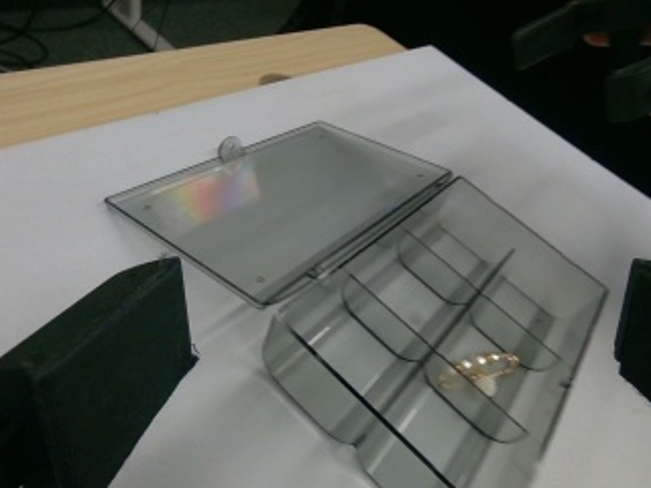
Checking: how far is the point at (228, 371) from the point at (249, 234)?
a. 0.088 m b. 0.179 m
a. 0.088 m
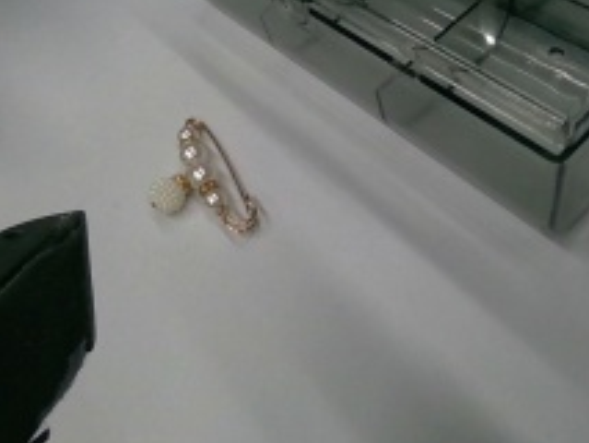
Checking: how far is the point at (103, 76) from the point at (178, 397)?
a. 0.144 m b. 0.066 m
a. 0.144 m
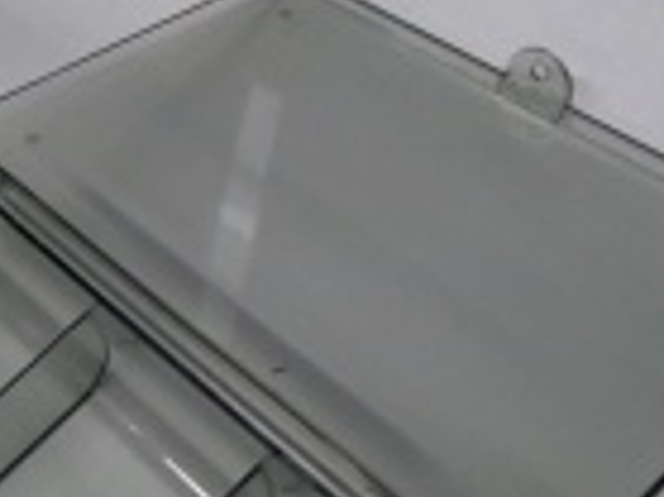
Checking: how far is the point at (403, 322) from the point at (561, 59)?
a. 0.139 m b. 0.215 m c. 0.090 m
c. 0.090 m
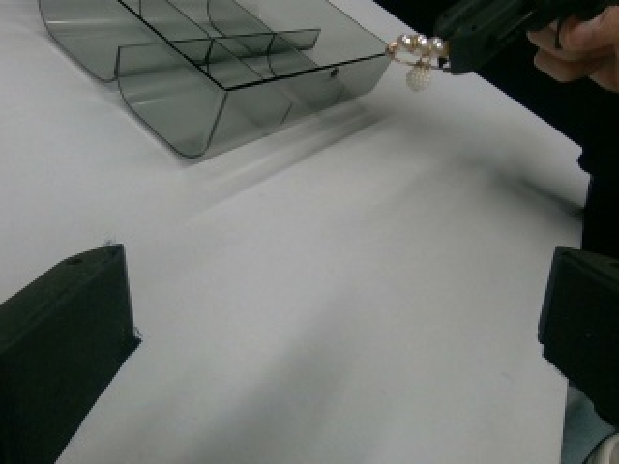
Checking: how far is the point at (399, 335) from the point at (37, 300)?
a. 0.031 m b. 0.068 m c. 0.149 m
c. 0.149 m
